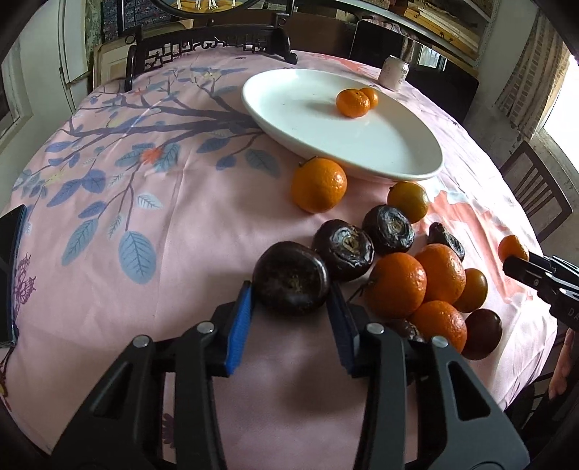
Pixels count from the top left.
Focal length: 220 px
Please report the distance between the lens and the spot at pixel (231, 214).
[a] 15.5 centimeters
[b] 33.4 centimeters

a

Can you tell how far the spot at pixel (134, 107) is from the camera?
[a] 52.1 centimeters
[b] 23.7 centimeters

b

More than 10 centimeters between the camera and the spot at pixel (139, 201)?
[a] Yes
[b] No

a

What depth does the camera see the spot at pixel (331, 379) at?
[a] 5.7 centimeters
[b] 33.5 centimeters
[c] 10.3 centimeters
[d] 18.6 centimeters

c

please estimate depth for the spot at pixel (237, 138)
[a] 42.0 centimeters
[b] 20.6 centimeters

b

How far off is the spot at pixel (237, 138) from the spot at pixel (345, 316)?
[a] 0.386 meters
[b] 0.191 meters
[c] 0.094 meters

b

